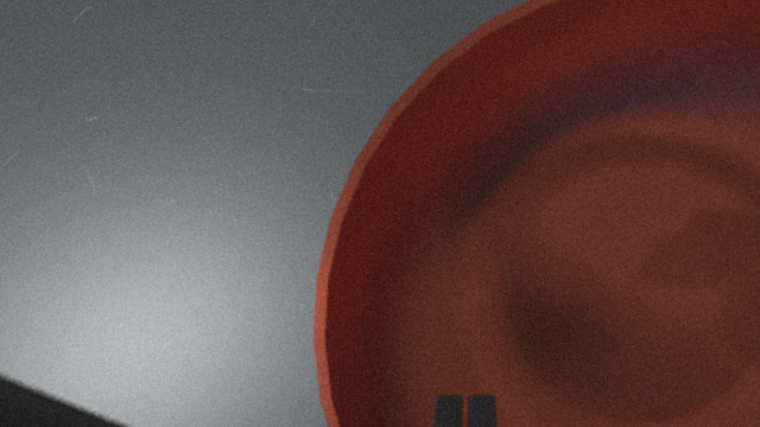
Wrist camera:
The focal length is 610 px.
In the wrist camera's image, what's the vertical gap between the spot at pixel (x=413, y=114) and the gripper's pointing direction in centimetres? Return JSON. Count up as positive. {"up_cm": 3.8}
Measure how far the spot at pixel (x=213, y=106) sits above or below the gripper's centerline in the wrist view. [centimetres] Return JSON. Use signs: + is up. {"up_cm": 2.3}
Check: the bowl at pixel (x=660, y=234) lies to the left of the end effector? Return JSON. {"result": false}
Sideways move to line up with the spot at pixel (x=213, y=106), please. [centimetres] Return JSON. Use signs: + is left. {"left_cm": 8.4}
